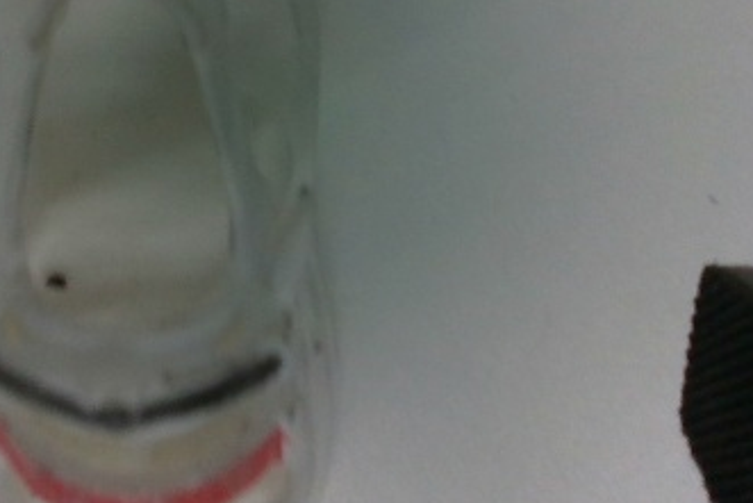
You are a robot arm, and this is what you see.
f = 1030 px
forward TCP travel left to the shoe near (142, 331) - 1.5 cm
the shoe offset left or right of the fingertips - Left 2.4 cm
